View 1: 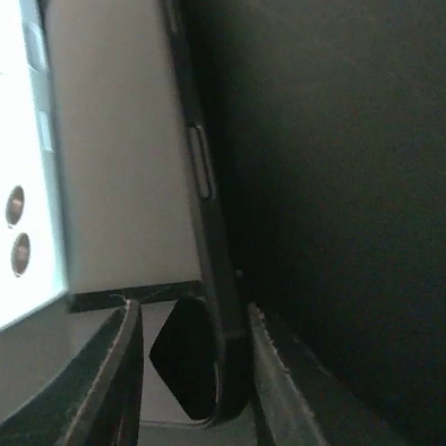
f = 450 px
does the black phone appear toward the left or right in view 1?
left
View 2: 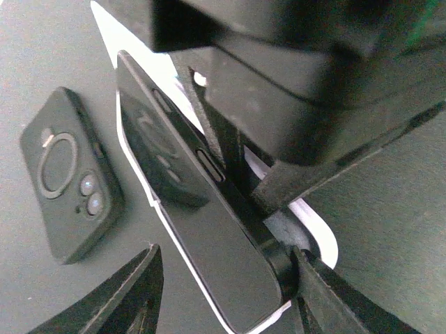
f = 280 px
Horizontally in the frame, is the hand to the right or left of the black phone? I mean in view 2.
right
